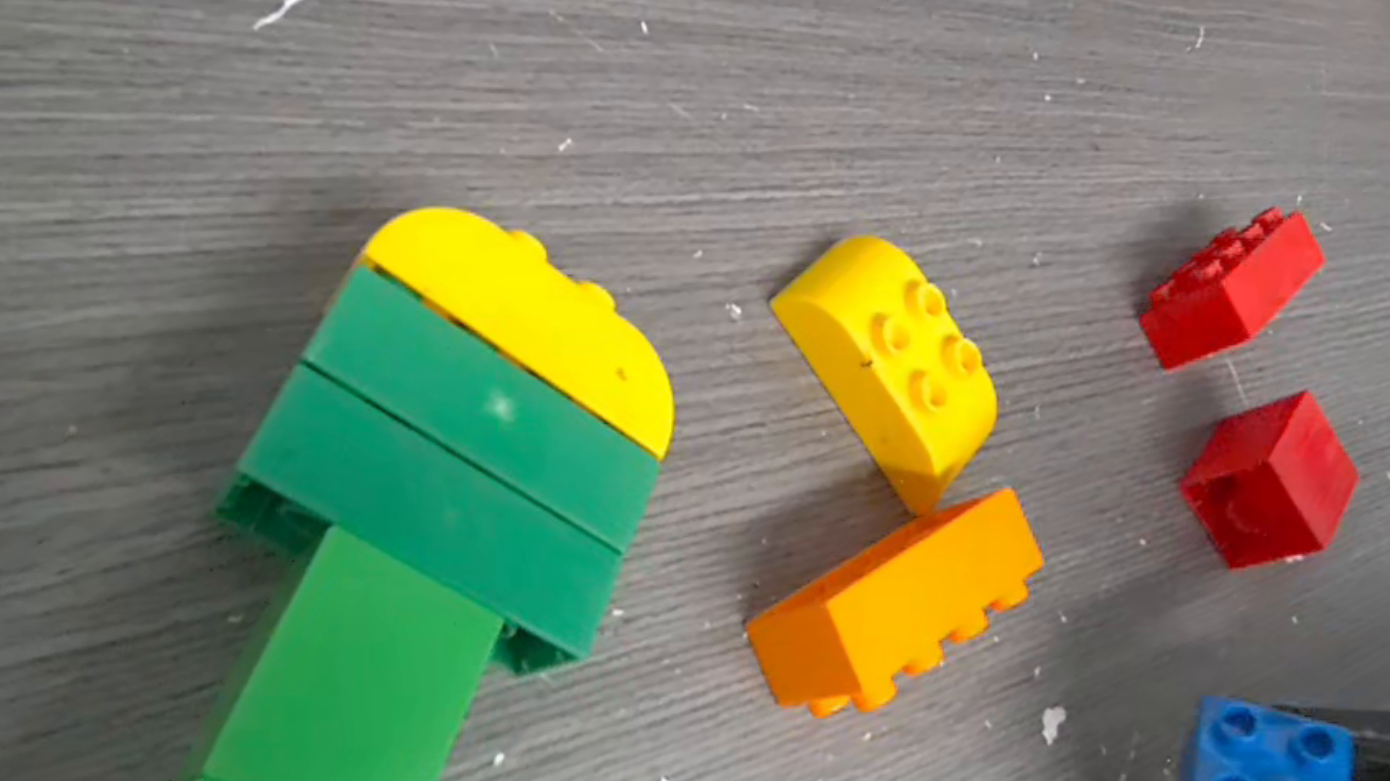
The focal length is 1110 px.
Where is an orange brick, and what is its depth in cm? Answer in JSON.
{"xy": [941, 577], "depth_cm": 23.8}
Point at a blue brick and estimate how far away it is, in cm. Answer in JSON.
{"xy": [1270, 763], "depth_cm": 25.0}
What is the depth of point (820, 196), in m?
0.29
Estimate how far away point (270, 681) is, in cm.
15.9
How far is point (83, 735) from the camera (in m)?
0.17
